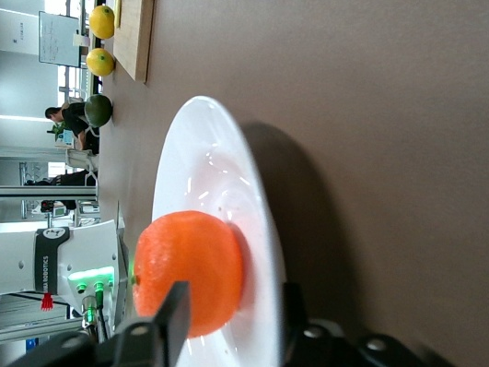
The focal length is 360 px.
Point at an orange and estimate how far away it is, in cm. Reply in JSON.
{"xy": [187, 245], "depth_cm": 19.1}
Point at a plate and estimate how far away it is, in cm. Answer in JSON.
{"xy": [207, 171], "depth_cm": 24.8}
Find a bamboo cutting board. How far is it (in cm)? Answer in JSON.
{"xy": [132, 41], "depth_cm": 55.3}
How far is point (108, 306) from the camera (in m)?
0.665
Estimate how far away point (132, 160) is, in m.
0.623
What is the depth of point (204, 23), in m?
0.305
